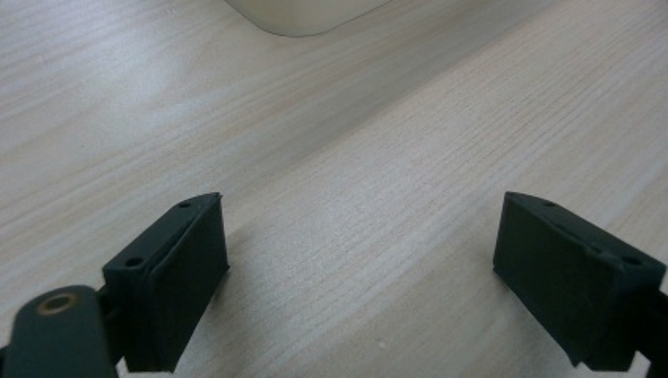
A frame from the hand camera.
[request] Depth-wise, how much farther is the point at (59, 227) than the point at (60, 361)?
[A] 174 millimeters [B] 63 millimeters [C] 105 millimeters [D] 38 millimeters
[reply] B
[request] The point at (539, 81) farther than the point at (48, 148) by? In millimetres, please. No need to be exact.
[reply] 22 millimeters
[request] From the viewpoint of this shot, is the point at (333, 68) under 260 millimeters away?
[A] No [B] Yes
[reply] B
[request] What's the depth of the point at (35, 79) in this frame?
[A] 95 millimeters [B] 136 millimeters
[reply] B
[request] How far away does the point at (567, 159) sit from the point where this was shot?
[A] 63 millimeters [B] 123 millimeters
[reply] B
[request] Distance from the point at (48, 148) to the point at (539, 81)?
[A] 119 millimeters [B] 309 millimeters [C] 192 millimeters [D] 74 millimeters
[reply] C
